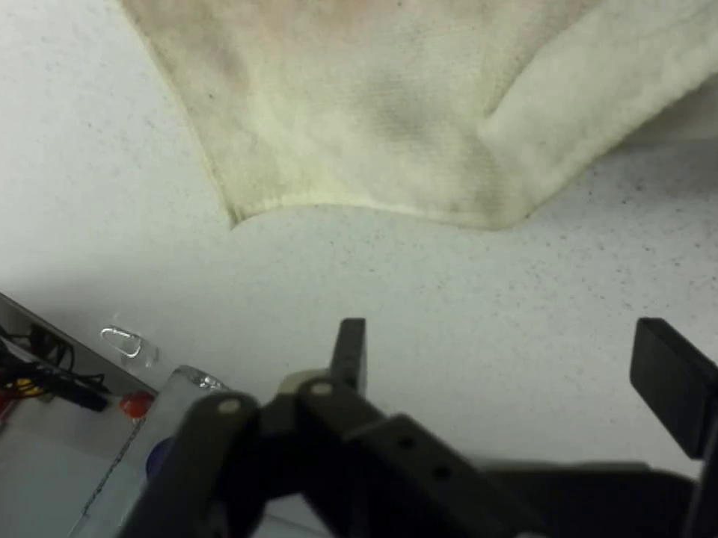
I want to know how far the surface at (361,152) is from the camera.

Roughly 240 mm.

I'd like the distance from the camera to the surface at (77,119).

Roughly 317 mm.

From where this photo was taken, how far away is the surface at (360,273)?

Roughly 332 mm.

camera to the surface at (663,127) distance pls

Roughly 165 mm.

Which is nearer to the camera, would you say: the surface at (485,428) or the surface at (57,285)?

The surface at (485,428).

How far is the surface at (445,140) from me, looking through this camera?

Roughly 214 mm.

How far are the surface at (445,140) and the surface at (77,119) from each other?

Roughly 219 mm.

